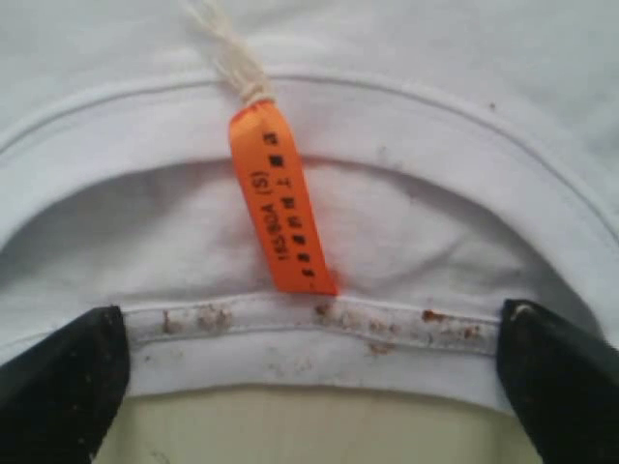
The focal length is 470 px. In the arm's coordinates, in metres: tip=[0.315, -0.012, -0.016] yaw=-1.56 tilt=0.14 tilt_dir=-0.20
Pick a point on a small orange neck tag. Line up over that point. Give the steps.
Small orange neck tag: pixel (265, 155)
Where the gripper would land: (313, 327)
Offset right in the picture ≈ -0.012 m
Offset up in the picture ≈ 0.046 m
Picture right, in the arm's axes = (cos(yaw), sin(yaw)) = (cos(-1.56), sin(-1.56)) = (0.011, -1.000)
Picture up, in the arm's axes = (-sin(yaw), cos(yaw)) = (1.000, 0.011)
Move = offset right × picture right + offset up × picture up = -0.012 × (0.011, -1.000) + 0.046 × (1.000, 0.011) = (0.046, 0.013) m
Goal = tip + move = (0.315, -0.012) + (0.046, 0.013) = (0.361, 0.001) m
Length of the move = √(0.046² + 0.013²) = 0.048 m
Lined up to begin with (within 0.02 m)? 0.048 ≥ 0.02, so no
